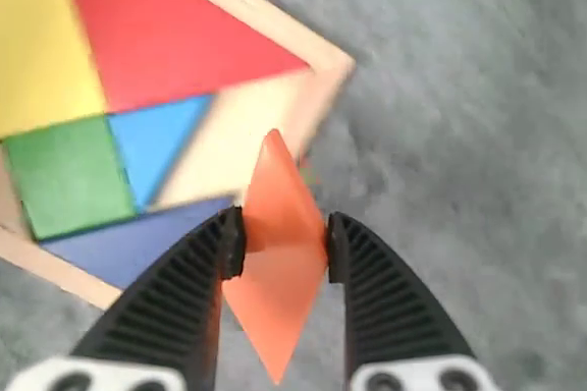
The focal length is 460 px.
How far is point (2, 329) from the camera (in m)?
0.170
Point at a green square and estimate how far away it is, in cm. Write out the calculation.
Pixel: (65, 166)
Opposite edges: (54, 125), (83, 228)
Apparent size = sqrt((83 - 54)**2 + (228 - 125)**2) = 107 px
Actual size ~ 3.6 cm
Depth = focal length * actual size / apparent size = 460 * 3.6 / 107 = 15.5 cm
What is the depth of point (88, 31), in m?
0.151
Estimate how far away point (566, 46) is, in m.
0.172
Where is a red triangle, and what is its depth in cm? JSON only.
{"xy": [164, 45], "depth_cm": 15.3}
